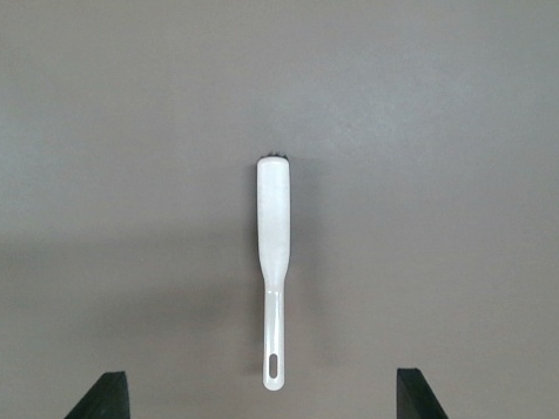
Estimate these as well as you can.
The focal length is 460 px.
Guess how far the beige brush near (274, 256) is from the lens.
Around 55.6 cm
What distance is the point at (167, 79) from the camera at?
Around 58.2 cm
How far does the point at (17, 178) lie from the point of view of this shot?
Around 60.3 cm
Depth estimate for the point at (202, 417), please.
Around 63.1 cm
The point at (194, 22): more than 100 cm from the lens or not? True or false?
False
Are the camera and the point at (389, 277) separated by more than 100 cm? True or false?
False
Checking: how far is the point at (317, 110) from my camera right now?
Around 58.1 cm
